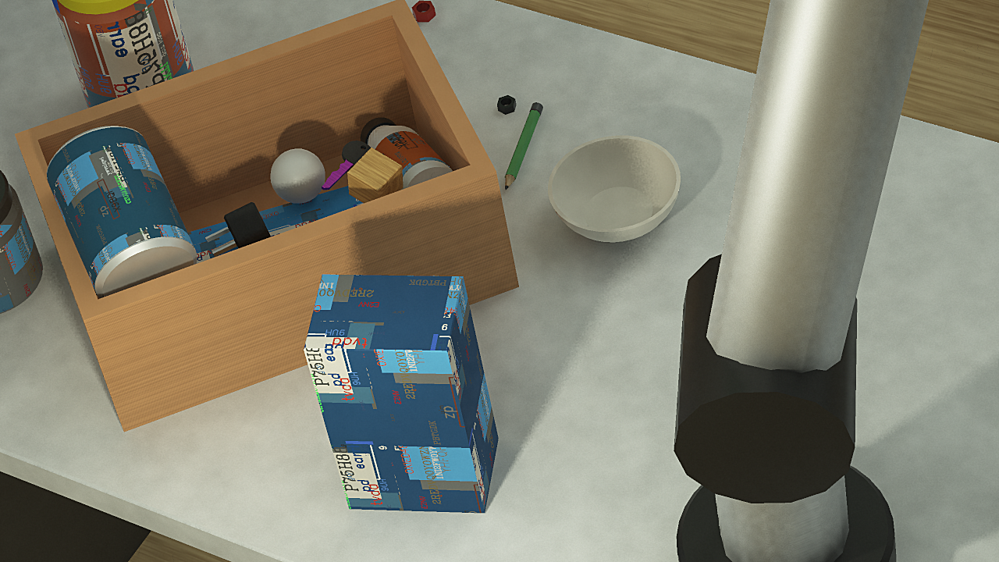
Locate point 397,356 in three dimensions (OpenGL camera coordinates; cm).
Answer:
(-6.5, -4.8, -190.5)

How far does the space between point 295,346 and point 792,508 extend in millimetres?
431

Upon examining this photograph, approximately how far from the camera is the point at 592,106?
2.27 m

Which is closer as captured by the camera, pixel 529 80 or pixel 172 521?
pixel 172 521

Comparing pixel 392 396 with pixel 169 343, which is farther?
pixel 169 343

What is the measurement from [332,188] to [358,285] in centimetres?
30.8

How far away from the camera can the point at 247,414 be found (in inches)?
82.92

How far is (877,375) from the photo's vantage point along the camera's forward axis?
2051 mm

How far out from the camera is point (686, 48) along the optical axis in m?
3.50

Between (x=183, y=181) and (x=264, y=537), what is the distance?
1.065 feet

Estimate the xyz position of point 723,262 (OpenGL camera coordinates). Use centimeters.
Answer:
(13.0, 1.1, -172.8)

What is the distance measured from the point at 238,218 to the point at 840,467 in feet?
1.77

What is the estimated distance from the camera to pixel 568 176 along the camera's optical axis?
2.19 m

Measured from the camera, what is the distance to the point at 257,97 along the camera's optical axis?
2196mm

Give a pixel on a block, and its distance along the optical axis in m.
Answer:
[374,176], 2.090 m

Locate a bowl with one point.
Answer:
(614,187)

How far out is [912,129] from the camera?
220.4 centimetres

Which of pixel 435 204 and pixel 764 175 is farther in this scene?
pixel 435 204

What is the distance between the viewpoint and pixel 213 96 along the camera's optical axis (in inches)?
85.81
